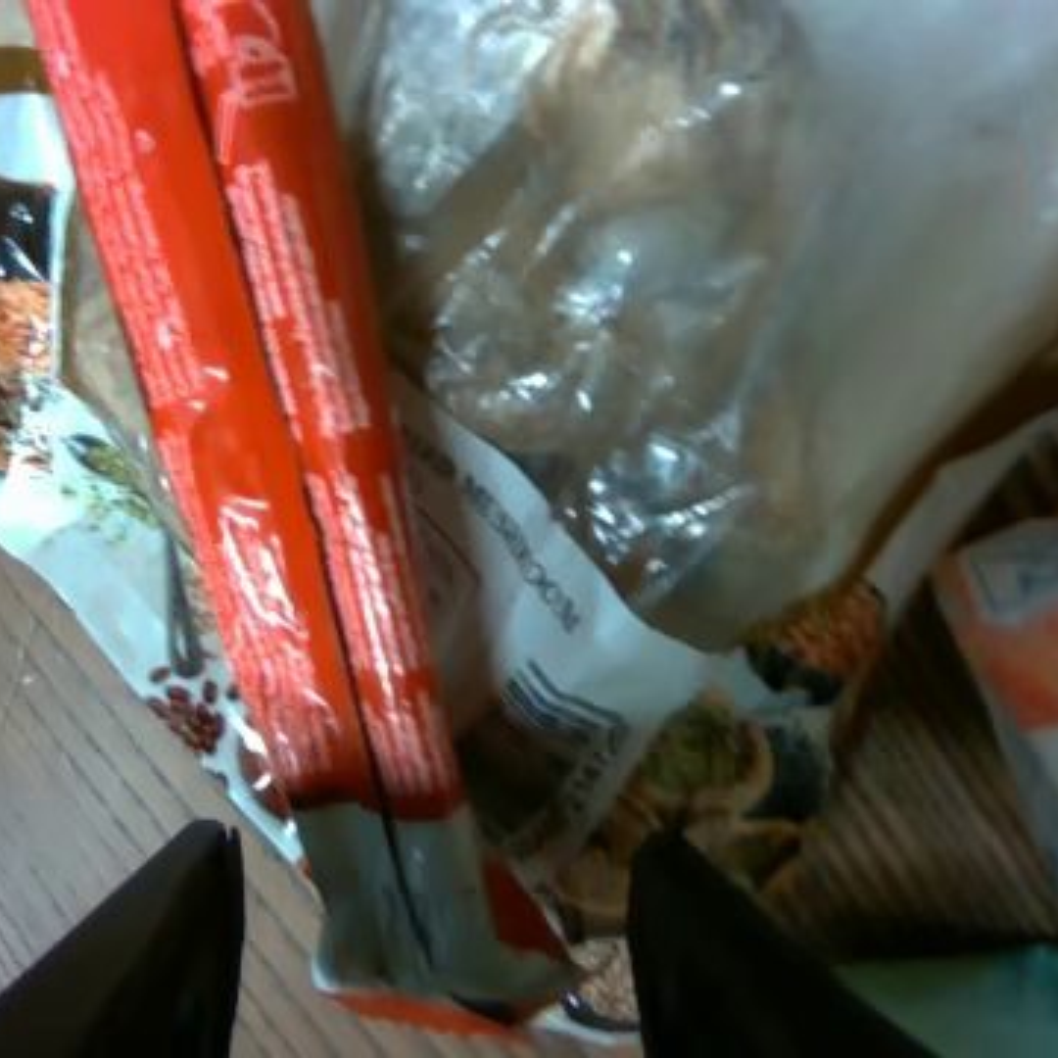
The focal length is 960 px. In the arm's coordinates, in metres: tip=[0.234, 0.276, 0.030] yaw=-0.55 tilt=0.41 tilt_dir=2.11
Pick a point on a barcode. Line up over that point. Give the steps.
Barcode: at (542, 747)
Spot straight below the gripper: (442, 874)
Gap right in the picture ≈ 0.009 m
Gap up in the picture ≈ 0.012 m
Picture right, in the arm's axes = (cos(yaw), sin(yaw)) = (cos(-0.55), sin(-0.55)) = (0.853, -0.523)
Picture up, in the arm's axes = (-sin(yaw), cos(yaw)) = (0.523, 0.853)
Move = gap right × picture right + gap up × picture up = 0.009 × (0.853, -0.523) + 0.012 × (0.523, 0.853) = (0.014, 0.006) m
Target = tip + move = (0.234, 0.276) + (0.014, 0.006) = (0.248, 0.282) m
Distance to move = √(0.014² + 0.006²) = 0.015 m
Lined up to begin with (within 0.02 m)? 0.015 < 0.02, so yes
